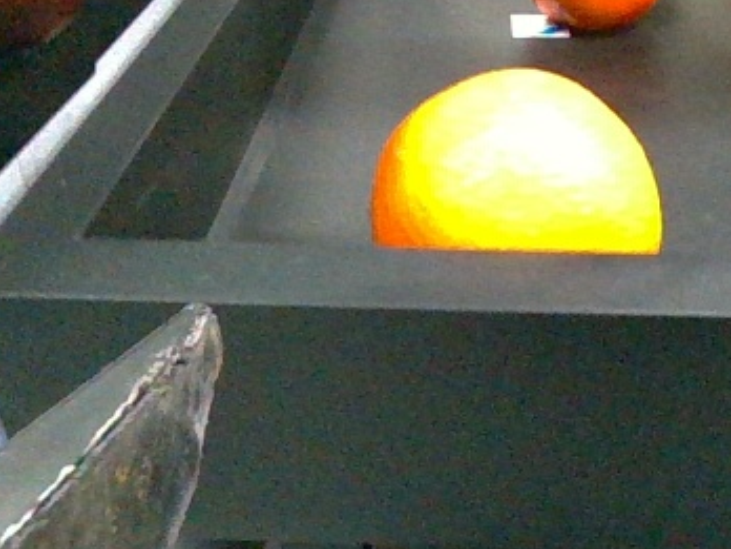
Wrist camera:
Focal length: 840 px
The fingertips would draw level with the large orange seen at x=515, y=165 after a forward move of 11.7 cm.
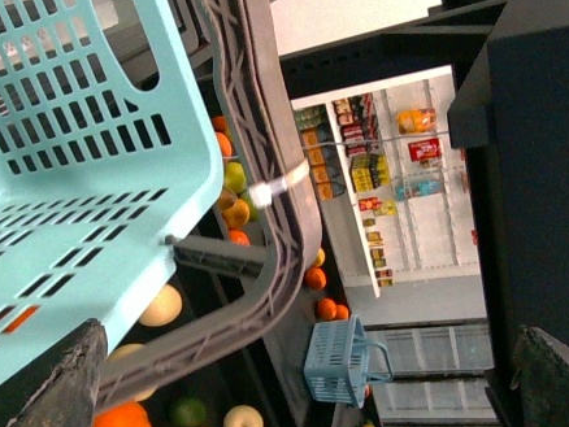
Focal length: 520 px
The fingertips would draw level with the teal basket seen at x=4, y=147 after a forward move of 32.6 cm.
